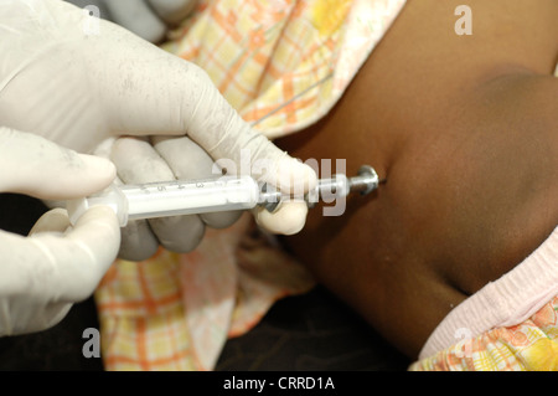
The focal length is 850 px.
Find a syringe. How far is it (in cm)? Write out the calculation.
Pixel: (210, 195)
Opposite edges: (66, 207), (376, 183)
Size in pixels = √((376 - 66)² + (207 - 183)²) = 311 px
Real size ≈ 14.0 cm
Distance = focal length · real size / size in pixels = 850 · 14.0 / 311 = 38.3 cm
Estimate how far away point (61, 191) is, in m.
0.35
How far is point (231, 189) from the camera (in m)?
0.39
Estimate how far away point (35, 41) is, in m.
0.40
